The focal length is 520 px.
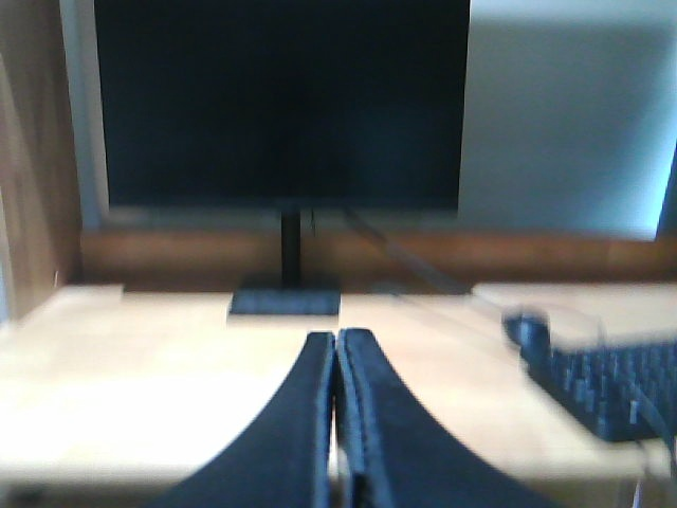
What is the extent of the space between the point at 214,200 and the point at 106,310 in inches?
9.43

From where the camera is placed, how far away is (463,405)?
1.930 feet

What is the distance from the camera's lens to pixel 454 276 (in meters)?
1.007

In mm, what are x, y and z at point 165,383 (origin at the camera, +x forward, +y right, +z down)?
(618, -203, 172)

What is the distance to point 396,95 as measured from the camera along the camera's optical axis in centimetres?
81.8

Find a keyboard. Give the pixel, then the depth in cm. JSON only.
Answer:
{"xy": [608, 386], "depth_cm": 57.7}

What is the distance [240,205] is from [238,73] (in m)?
0.205

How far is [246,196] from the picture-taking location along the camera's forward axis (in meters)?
0.843

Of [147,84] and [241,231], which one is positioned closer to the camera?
[147,84]

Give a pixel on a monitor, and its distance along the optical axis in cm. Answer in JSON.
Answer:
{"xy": [280, 101], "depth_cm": 81.1}

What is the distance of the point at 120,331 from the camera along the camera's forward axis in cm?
74.9

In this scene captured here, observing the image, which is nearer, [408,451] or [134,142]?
[408,451]

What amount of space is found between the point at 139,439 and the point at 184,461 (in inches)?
2.39

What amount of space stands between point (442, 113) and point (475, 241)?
291 mm

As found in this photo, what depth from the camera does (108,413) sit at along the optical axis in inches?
22.05

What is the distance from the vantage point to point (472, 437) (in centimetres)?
53.5

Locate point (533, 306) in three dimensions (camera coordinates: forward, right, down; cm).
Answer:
(87.4, 32.5, 11.5)

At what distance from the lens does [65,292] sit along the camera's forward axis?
89.2 cm
